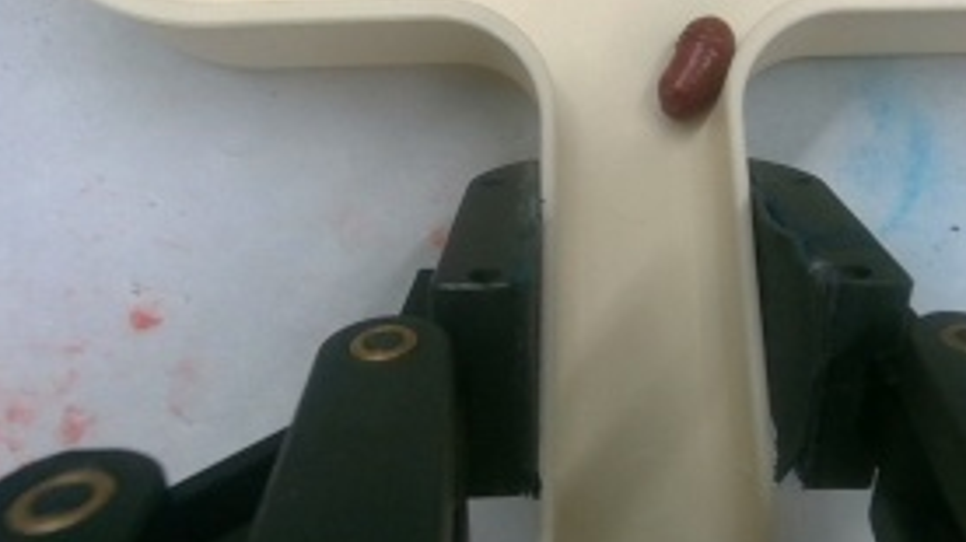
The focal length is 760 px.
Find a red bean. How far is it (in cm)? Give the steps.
Location: (694, 75)
Edges: (676, 118), (719, 22)
Size in the image = √((719 − 676)² + (118 − 22)²) = 105 px
Real size ≈ 1.4 cm
Depth = focal length × real size / size in the image = 760 × 1.4 / 105 = 10.1 cm
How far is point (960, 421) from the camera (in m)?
0.061
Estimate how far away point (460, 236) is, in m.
0.083
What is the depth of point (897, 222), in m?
0.111
